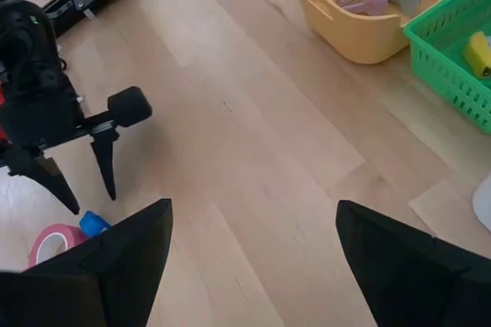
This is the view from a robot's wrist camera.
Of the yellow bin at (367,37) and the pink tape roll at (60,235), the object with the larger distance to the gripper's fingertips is the pink tape roll.
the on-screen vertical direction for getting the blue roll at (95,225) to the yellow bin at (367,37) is up
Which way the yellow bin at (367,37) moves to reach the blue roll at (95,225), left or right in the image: left.
